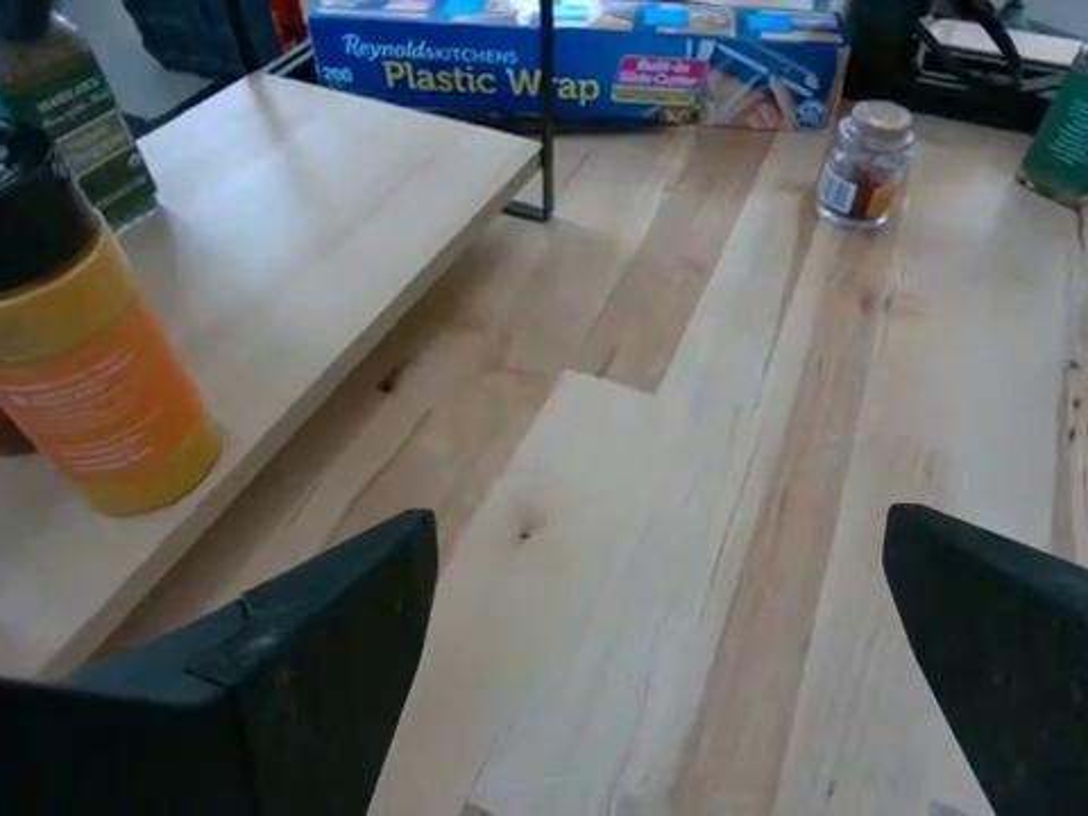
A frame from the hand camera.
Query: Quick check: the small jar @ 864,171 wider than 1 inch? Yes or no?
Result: yes
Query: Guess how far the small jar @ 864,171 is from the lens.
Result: 15.5 inches, roughly.
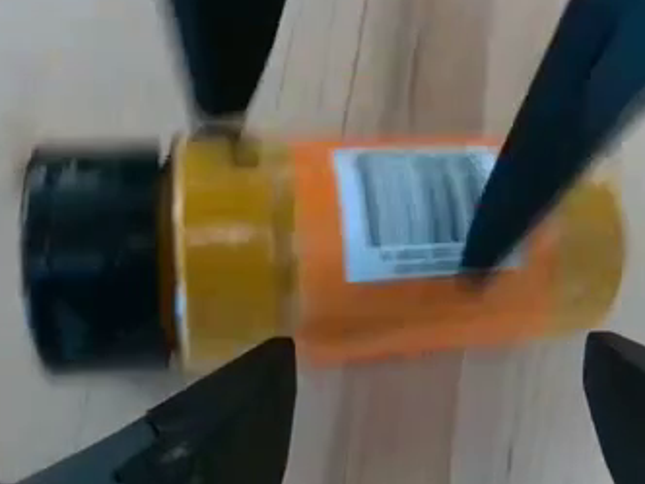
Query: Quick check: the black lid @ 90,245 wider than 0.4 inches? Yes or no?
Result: yes
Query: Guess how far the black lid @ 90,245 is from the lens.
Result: 4.2 inches, roughly.
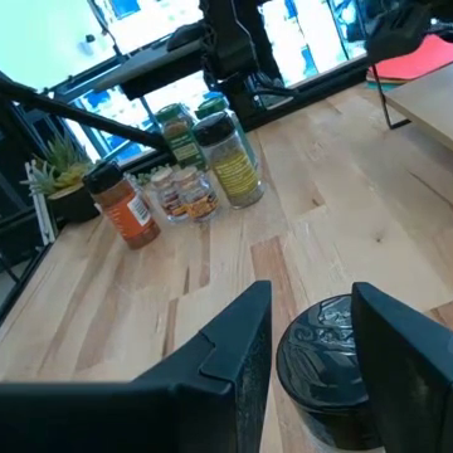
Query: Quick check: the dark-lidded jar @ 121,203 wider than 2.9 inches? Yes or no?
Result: no
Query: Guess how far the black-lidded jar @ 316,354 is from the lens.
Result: 5.0 inches, roughly.
